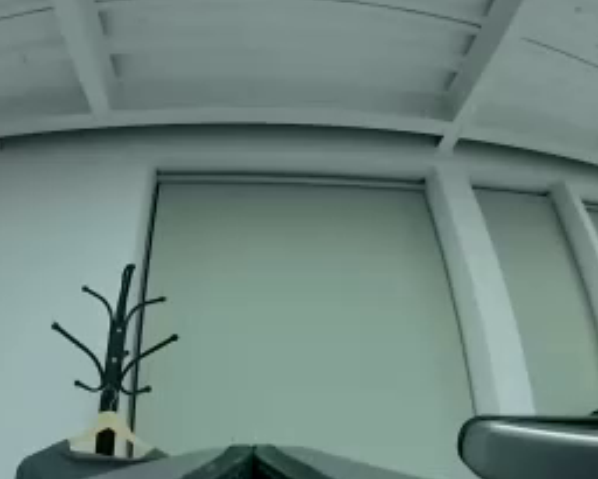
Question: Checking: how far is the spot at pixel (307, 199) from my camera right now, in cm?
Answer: About 195.5 cm.

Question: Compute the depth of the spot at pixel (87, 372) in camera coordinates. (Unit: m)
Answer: About 1.173 m.

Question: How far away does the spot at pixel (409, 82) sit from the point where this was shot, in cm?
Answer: About 191.5 cm.

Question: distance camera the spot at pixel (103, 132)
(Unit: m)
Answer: About 1.795 m.

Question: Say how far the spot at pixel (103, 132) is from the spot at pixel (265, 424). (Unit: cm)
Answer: About 176.6 cm.

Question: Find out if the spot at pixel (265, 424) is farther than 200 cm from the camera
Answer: No.

